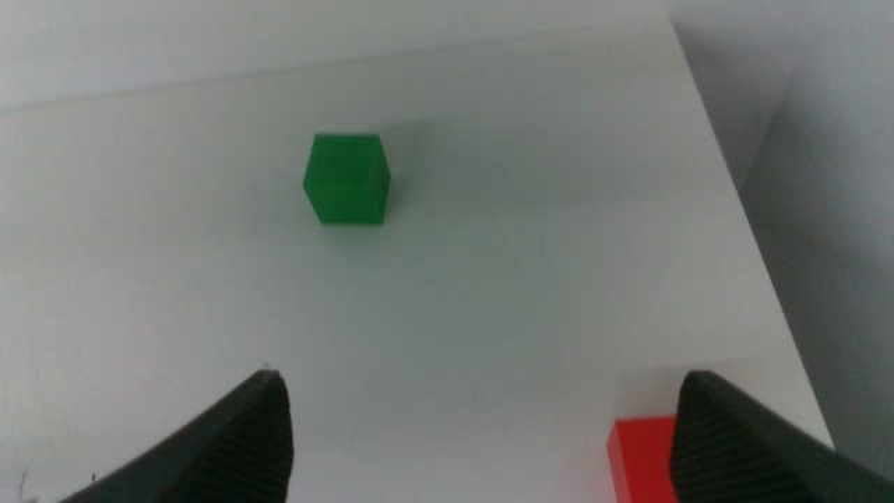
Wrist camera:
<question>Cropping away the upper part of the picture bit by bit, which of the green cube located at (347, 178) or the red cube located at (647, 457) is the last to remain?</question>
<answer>The red cube.</answer>
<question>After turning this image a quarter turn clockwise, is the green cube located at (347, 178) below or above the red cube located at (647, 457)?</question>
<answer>Above.</answer>
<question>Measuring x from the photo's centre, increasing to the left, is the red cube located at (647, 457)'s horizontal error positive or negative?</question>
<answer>Negative.</answer>
